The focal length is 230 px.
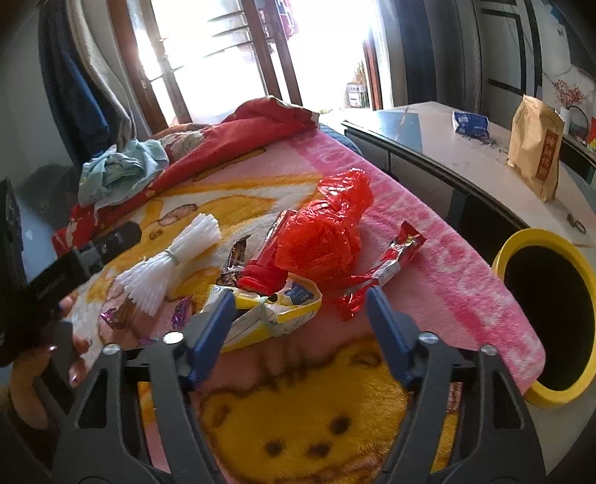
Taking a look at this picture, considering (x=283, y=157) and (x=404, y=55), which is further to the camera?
(x=404, y=55)

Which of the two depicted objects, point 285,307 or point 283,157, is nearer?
point 285,307

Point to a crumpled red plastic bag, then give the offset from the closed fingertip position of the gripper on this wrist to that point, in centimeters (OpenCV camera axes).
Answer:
[328,231], offset (2.2, -4.1, 4.2)

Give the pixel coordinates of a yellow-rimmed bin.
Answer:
(510,253)

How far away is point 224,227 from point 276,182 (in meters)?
0.109

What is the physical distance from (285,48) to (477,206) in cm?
155.4

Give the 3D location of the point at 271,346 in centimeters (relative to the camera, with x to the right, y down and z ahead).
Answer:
(-2.1, 8.8, 16.9)

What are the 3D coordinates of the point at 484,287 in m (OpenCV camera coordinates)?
(0.169, 0.046, 0.153)

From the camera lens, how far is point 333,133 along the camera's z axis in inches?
29.69

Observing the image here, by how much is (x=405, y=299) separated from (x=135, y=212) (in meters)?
0.532

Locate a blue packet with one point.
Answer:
(470, 123)

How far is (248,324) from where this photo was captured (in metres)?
0.161

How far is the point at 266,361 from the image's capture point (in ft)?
0.524

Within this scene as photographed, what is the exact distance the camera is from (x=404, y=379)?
0.206ft

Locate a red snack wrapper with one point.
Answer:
[387, 266]

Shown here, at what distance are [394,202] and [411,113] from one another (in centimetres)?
95.1

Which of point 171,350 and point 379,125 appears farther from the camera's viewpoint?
point 379,125

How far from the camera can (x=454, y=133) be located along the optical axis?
0.682m

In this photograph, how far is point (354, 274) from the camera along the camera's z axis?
0.202 metres

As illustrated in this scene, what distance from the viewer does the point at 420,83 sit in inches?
52.92

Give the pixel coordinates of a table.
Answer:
(428, 138)

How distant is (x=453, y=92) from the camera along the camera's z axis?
4.534 ft

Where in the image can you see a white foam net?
(170,259)
